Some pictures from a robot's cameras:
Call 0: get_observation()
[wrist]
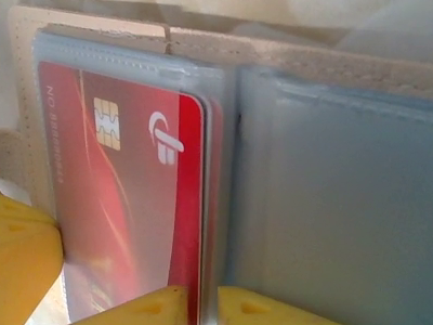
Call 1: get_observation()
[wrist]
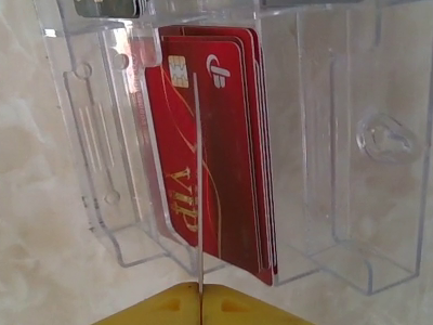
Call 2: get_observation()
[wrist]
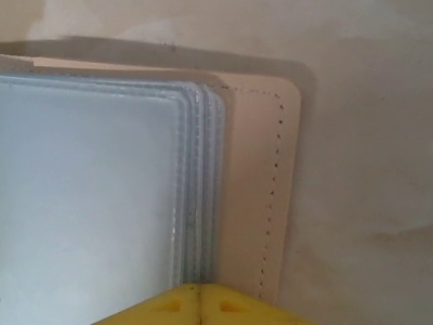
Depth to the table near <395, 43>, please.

8.0 centimeters

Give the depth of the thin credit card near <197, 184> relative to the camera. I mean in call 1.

15.9 centimeters

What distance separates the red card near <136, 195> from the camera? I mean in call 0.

9.4 centimeters

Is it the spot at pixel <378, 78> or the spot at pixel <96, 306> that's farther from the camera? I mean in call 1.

the spot at pixel <378, 78>

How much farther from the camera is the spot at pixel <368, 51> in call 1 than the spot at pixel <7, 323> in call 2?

13.3 centimeters

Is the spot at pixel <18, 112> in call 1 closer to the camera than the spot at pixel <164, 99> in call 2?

nope

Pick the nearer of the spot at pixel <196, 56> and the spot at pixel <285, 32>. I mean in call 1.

the spot at pixel <196, 56>

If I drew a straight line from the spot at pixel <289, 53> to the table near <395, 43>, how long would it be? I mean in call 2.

2.0 centimeters

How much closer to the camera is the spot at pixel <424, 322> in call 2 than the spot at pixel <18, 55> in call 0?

3.5 centimeters

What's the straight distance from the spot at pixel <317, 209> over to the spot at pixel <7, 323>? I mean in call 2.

8.4 centimeters

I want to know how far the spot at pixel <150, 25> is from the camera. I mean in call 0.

8.7 centimeters

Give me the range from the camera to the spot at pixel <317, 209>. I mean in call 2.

8.9 centimeters

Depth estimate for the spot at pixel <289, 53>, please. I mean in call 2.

8.5 centimeters

